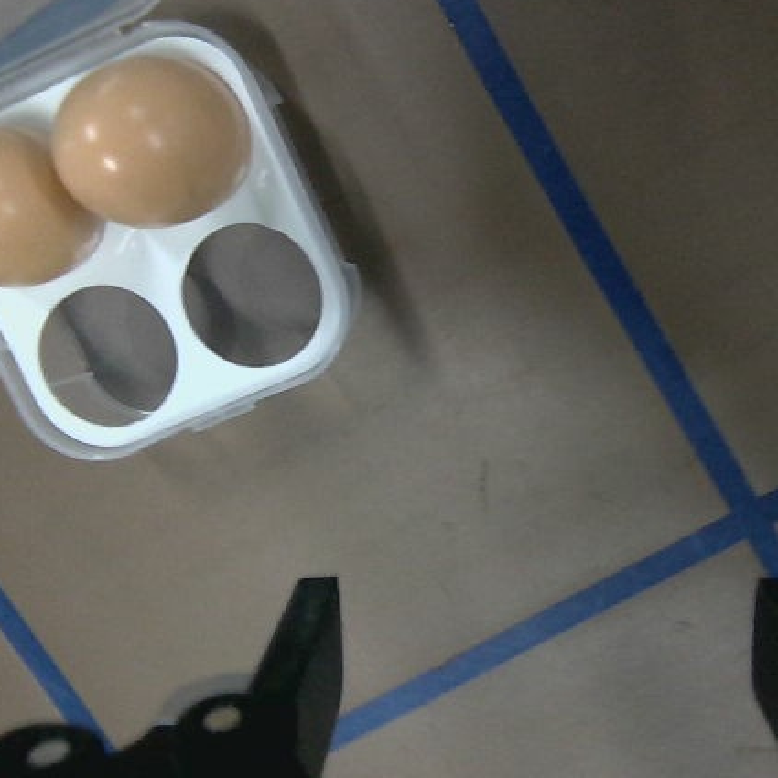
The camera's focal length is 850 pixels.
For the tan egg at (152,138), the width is 4.7 centimetres.
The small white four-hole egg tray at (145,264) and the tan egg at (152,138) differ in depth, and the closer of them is the tan egg.
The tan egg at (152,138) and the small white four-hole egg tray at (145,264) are 4.6 centimetres apart.
